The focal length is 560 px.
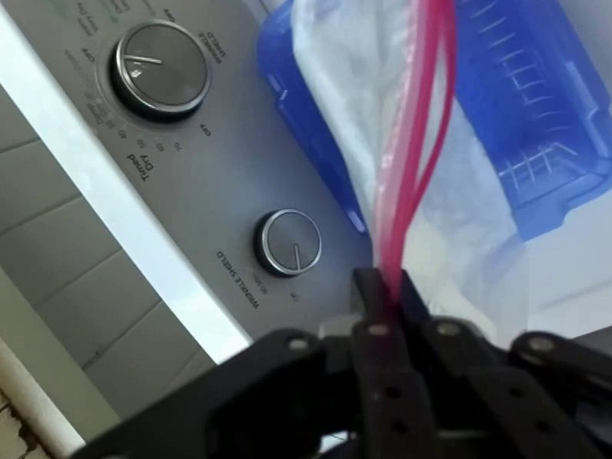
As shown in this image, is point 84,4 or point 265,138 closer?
point 84,4

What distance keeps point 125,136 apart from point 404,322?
0.30m

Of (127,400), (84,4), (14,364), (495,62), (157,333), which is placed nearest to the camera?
(84,4)

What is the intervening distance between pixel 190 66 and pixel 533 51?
0.23 meters

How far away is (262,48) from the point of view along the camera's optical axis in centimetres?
43.7

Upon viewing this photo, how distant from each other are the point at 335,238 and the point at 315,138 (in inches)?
3.22

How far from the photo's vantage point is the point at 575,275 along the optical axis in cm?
47.5

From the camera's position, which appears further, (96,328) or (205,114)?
(96,328)

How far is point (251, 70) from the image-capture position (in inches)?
17.45

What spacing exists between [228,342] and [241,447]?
0.31m

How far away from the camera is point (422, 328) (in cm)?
13.1

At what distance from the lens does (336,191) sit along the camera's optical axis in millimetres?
459

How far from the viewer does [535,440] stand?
0.09 metres

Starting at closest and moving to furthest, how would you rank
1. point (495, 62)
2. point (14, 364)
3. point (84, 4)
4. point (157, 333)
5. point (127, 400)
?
point (84, 4), point (495, 62), point (14, 364), point (127, 400), point (157, 333)

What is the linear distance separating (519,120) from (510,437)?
0.39 m

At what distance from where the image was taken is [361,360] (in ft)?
0.37

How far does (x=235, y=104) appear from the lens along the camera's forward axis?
0.43m

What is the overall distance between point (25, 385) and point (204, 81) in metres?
0.32

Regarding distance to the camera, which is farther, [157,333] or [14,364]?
[157,333]

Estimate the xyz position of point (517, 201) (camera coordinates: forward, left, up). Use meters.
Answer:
(0.434, -0.158, 0.021)

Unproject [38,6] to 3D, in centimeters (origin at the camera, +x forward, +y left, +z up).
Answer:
(36.4, 17.5, 14.6)

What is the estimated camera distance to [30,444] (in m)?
0.51

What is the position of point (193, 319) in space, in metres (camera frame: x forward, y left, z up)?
(0.415, 0.084, -0.067)
